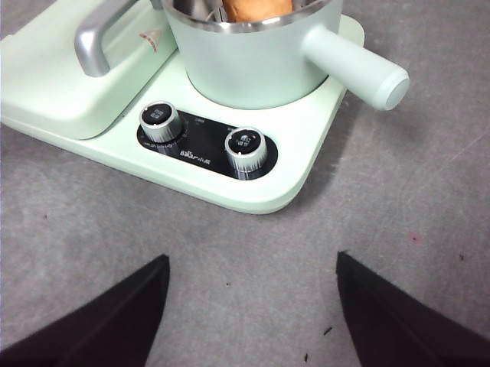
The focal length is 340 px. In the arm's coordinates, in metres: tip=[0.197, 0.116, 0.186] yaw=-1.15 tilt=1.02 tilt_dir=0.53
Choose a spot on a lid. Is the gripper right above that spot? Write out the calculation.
Lid: at (48, 93)
Where the gripper would land: (289, 357)
Offset right in the picture ≈ -0.195 m
Offset up in the picture ≈ 0.200 m
Picture right, in the arm's axes = (cos(yaw), sin(yaw)) = (cos(-1.15), sin(-1.15)) = (0.408, -0.913)
Picture up, in the arm's axes = (-sin(yaw), cos(yaw)) = (0.913, 0.408)
Move = offset right · picture right + offset up · picture up = -0.195 · (0.408, -0.913) + 0.200 · (0.913, 0.408) = (0.103, 0.260) m
Target = tip + move = (0.197, 0.116) + (0.103, 0.260) = (0.300, 0.376) m
Distance to move = √(0.103² + 0.260²) = 0.280 m
Lined up (within 0.02 m)? 0.280 ≥ 0.02, so no
